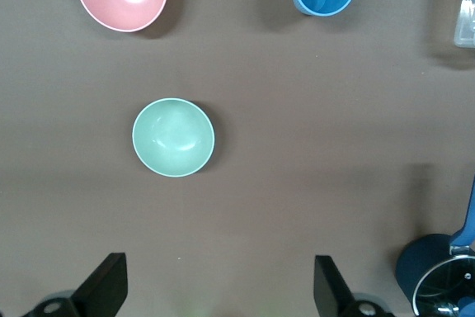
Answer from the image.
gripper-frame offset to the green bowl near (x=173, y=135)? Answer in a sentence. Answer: Move 115mm to the left, 29mm up and 430mm forward.
